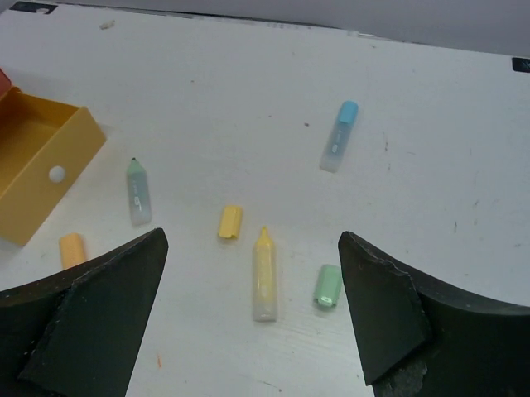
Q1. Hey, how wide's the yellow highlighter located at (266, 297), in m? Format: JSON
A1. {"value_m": 0.023}

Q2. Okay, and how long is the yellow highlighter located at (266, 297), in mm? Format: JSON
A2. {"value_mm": 102}

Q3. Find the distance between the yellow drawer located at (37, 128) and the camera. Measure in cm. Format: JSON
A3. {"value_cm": 49.3}

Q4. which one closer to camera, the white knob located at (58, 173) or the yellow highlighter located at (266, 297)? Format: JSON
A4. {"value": "yellow highlighter"}

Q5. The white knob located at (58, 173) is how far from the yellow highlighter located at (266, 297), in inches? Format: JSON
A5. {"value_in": 11.9}

